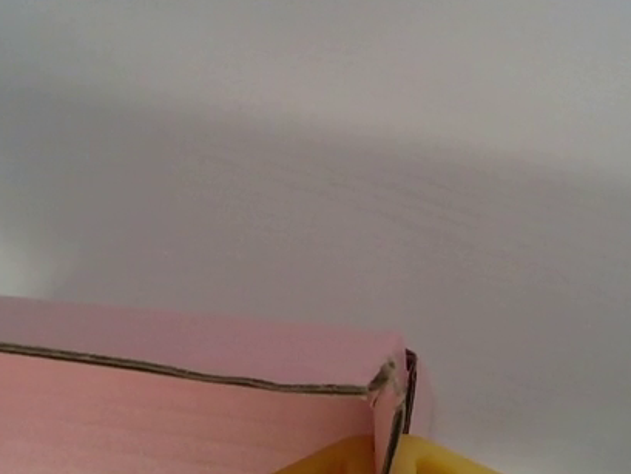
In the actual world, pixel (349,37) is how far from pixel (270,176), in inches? 2.5 inches
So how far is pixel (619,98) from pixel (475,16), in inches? 2.4 inches
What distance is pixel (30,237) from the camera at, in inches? 9.2 inches
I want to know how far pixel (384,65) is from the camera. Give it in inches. 8.9 inches
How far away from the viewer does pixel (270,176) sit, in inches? 8.7 inches
